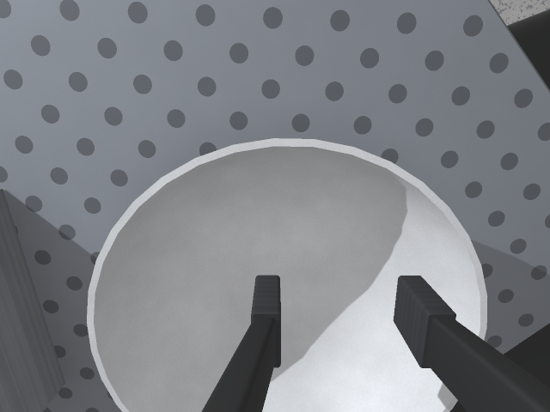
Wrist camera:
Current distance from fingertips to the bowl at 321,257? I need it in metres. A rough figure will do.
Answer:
0.08
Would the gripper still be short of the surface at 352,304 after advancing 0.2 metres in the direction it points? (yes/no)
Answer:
No
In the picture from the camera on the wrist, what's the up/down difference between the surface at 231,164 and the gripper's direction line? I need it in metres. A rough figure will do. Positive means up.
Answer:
0.04
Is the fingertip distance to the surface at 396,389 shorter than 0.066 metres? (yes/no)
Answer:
No
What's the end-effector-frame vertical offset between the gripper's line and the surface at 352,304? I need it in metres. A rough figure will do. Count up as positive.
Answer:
-0.05
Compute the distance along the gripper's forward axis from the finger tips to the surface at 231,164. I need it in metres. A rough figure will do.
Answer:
0.04
